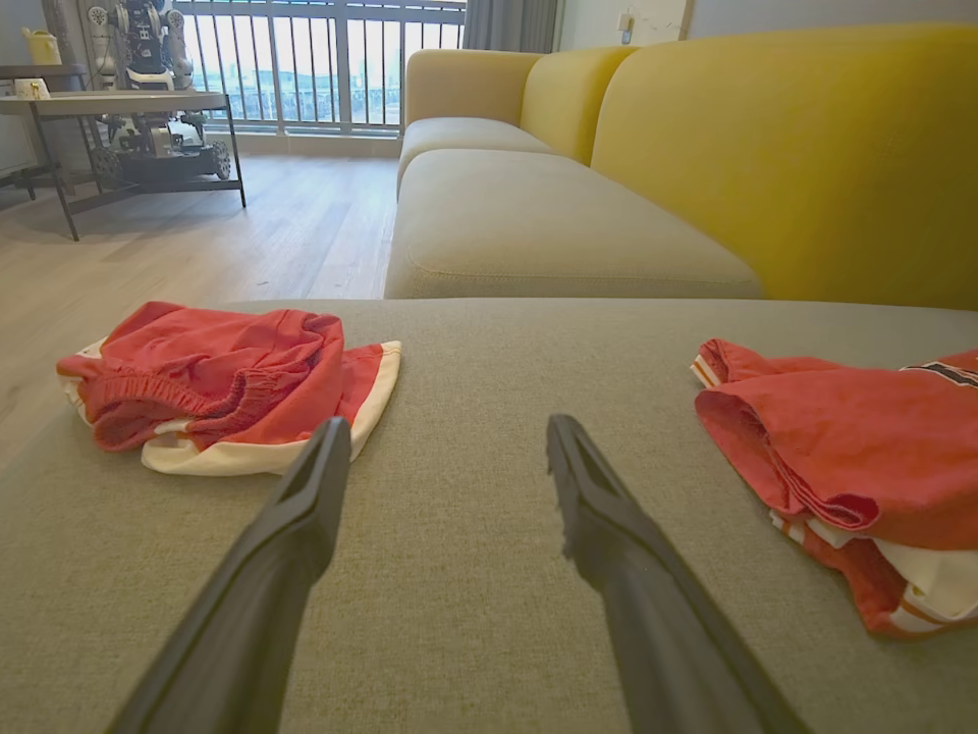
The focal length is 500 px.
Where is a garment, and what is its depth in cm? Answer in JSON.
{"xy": [207, 385], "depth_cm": 30.2}
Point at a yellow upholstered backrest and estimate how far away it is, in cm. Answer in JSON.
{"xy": [859, 149], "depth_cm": 62.9}
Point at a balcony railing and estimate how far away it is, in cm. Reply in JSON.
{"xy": [303, 59], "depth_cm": 350.9}
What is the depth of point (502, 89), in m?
2.624
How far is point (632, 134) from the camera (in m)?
1.315
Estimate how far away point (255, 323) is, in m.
0.344
